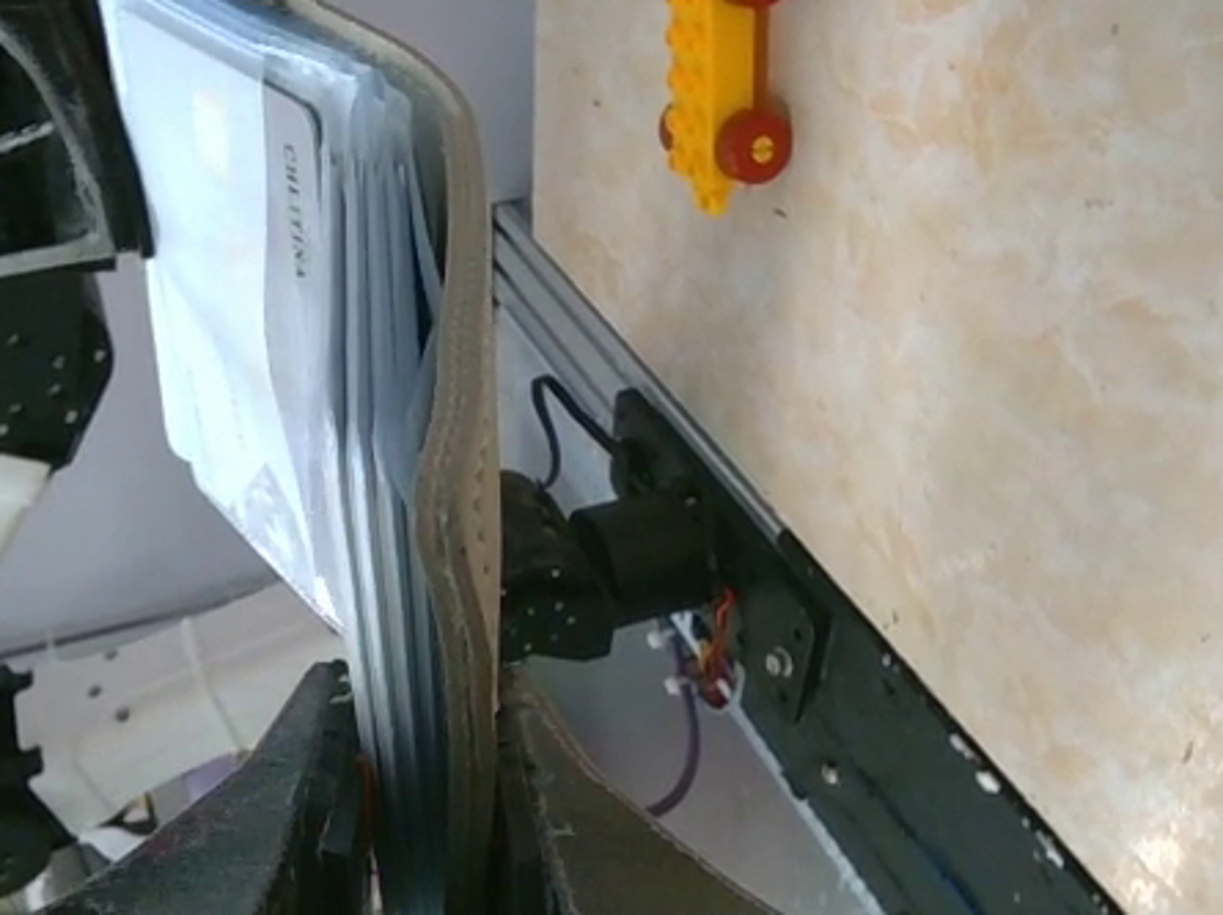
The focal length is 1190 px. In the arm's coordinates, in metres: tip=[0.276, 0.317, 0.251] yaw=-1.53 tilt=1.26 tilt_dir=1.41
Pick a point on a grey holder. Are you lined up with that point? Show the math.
Grey holder: at (468, 320)
Going straight down, the gripper lands: right of the picture
Offset right in the picture ≈ 0.007 m, ignoring height (the point only appears left of the landing spot because of the viewpoint)
Offset up in the picture ≈ 0.054 m
Picture right, in the arm's axes = (cos(yaw), sin(yaw)) = (cos(-1.53), sin(-1.53)) = (0.041, -0.999)
Picture up, in the arm's axes = (-sin(yaw), cos(yaw)) = (0.999, 0.041)
Move = offset right × picture right + offset up × picture up = 0.007 × (0.041, -0.999) + 0.054 × (0.999, 0.041) = (0.054, -0.005) m
New position = tip + move = (0.276, 0.317) + (0.054, -0.005) = (0.330, 0.312) m
Distance to move = √(0.054² + (-0.005)²) = 0.054 m
Lined up (within 0.02 m)? 0.054 ≥ 0.02, so no
